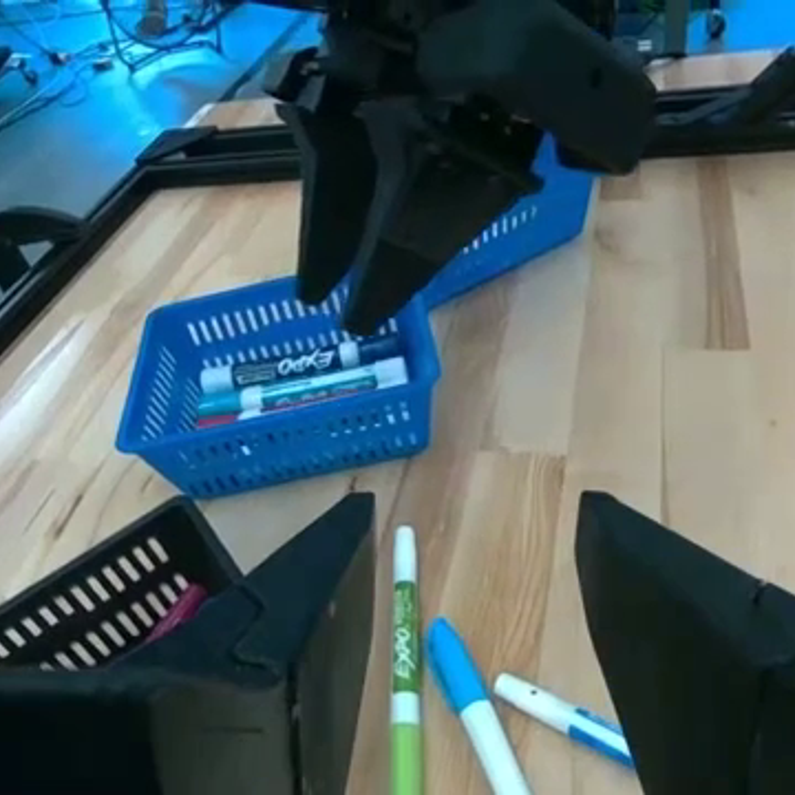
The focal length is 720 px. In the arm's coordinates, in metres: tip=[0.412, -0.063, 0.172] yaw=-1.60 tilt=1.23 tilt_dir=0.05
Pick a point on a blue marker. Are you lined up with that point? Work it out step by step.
Blue marker: pixel (539, 705)
Spot straight below the gripper: below the picture
Offset right in the picture ≈ -0.002 m
Offset up in the picture ≈ 0.055 m
Picture right, in the arm's axes = (cos(yaw), sin(yaw)) = (cos(-1.60), sin(-1.60)) = (-0.029, -1.000)
Picture up, in the arm's axes = (-sin(yaw), cos(yaw)) = (1.000, -0.029)
Move = offset right × picture right + offset up × picture up = -0.002 × (-0.029, -1.000) + 0.055 × (1.000, -0.029) = (0.055, 0.000) m
New position = tip + move = (0.412, -0.063) + (0.055, 0.000) = (0.467, -0.063) m
Length of the move = √(0.055² + 0.000²) = 0.055 m
Lined up (within 0.02 m)? 0.055 ≥ 0.02, so no
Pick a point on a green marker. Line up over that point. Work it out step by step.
Green marker: pixel (403, 555)
Spot straight below the gripper: below the picture
Offset right in the picture ≈ -0.052 m
Offset up in the picture ≈ 0.125 m
Picture right, in the arm's axes = (cos(yaw), sin(yaw)) = (cos(-1.60), sin(-1.60)) = (-0.029, -1.000)
Picture up, in the arm's axes = (-sin(yaw), cos(yaw)) = (1.000, -0.029)
Move = offset right × picture right + offset up × picture up = -0.052 × (-0.029, -1.000) + 0.125 × (1.000, -0.029) = (0.127, 0.048) m
New position = tip + move = (0.412, -0.063) + (0.127, 0.048) = (0.539, -0.015) m
Length of the move = √(0.127² + 0.048²) = 0.136 m
Lined up before the move (within 0.02 m)? 0.136 ≥ 0.02, so no
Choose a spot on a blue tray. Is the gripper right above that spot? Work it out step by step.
Blue tray: pixel (246, 323)
Spot straight below the gripper: below the picture
Offset right in the picture ≈ -0.136 m
Offset up in the picture ≈ 0.271 m
Picture right, in the arm's axes = (cos(yaw), sin(yaw)) = (cos(-1.60), sin(-1.60)) = (-0.029, -1.000)
Picture up, in the arm's axes = (-sin(yaw), cos(yaw)) = (1.000, -0.029)
Move = offset right × picture right + offset up × picture up = -0.136 × (-0.029, -1.000) + 0.271 × (1.000, -0.029) = (0.275, 0.128) m
New position = tip + move = (0.412, -0.063) + (0.275, 0.128) = (0.687, 0.065) m
Length of the move = √(0.275² + 0.128²) = 0.303 m
Lined up (within 0.02 m)? 0.303 ≥ 0.02, so no
